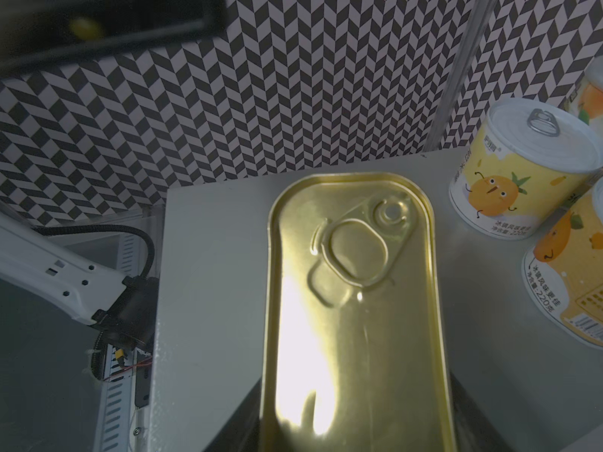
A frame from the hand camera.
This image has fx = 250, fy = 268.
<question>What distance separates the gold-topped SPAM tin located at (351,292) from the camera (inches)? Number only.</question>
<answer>2.9</answer>
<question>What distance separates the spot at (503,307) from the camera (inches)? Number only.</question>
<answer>5.3</answer>
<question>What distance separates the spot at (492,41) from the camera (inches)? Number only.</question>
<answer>20.8</answer>
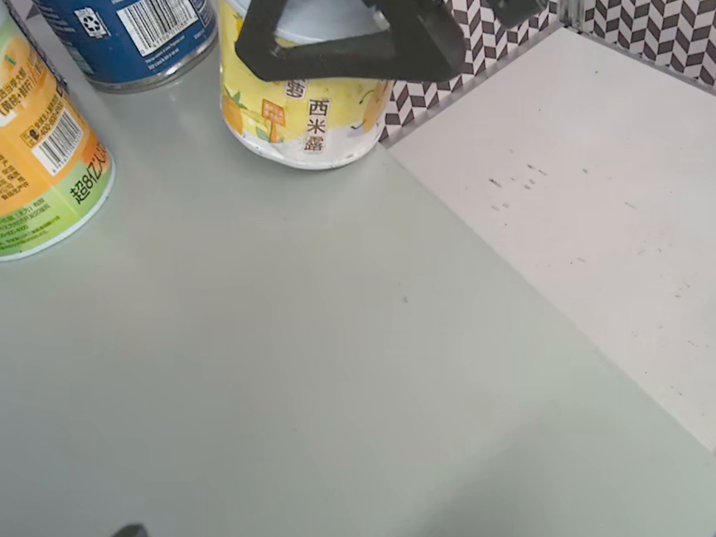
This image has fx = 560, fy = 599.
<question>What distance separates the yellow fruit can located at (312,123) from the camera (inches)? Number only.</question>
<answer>9.2</answer>
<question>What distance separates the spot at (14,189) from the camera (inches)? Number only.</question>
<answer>9.8</answer>
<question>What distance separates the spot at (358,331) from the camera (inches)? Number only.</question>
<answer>8.1</answer>
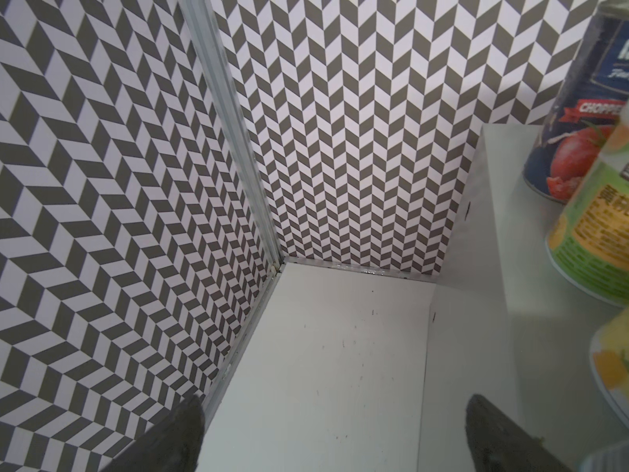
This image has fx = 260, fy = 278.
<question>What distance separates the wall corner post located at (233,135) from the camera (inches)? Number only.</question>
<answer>20.8</answer>
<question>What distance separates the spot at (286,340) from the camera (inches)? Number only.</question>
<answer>21.1</answer>
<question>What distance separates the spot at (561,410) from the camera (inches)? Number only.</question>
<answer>4.2</answer>
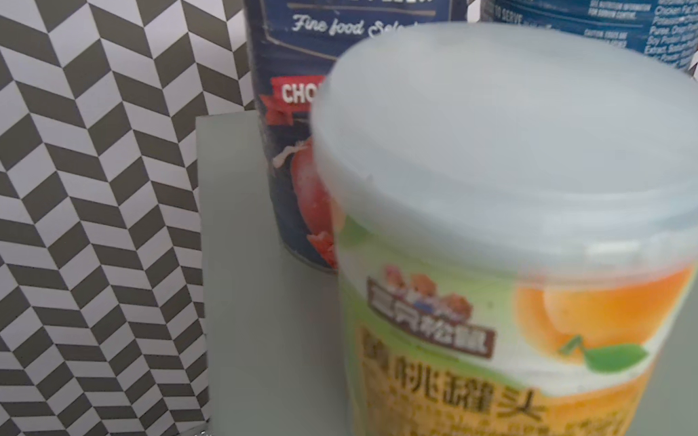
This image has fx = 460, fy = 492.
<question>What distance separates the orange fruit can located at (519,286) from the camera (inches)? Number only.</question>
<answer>2.2</answer>
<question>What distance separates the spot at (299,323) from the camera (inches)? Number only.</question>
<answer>6.2</answer>
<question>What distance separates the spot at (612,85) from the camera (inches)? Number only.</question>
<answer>3.0</answer>
